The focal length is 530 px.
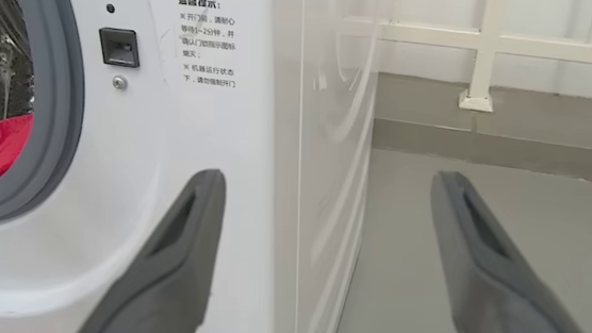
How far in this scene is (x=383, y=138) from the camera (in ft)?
3.55

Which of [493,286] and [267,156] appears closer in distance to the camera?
[493,286]

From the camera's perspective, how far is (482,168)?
1.02 metres

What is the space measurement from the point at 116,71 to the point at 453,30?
0.87 metres

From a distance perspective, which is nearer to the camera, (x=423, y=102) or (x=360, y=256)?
(x=360, y=256)

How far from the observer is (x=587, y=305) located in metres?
0.73

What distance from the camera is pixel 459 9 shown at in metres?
1.09

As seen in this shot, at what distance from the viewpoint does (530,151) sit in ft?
3.37

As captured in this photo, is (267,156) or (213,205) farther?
(267,156)

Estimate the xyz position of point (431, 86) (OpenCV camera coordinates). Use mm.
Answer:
(313, -183, 1185)

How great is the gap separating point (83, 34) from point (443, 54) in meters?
0.98

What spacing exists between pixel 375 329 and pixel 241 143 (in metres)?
0.48

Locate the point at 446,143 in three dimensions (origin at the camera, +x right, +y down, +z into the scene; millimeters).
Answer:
(305, -48, 1056)

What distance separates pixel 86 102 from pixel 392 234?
60.7 cm

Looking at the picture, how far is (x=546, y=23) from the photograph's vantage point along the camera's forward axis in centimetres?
108.3

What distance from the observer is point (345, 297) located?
2.374 feet

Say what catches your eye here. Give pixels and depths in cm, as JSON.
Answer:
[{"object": "white railing", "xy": [589, 49], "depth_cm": 99.4}]

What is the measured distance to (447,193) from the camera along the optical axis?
0.09 meters
